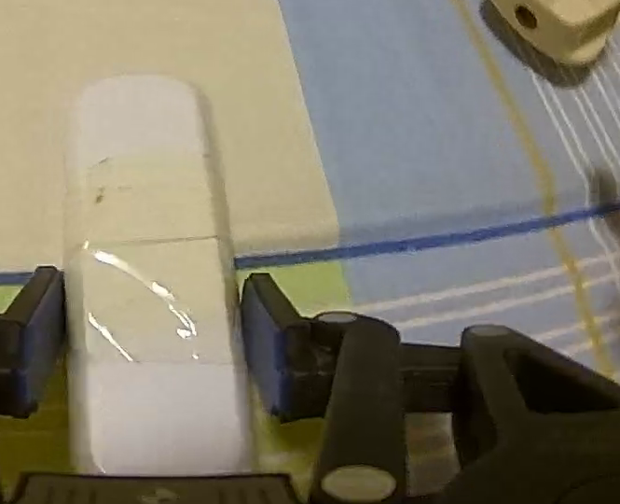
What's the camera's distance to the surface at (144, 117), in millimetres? Close to 172 millimetres.
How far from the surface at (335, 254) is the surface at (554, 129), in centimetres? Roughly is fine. About 9 centimetres.
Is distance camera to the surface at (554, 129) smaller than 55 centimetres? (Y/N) Y
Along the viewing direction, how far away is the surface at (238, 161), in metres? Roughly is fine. Approximately 0.19 metres.
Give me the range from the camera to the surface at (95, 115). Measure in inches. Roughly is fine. About 7 inches from the camera.
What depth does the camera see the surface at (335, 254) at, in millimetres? Approximately 184 millimetres.
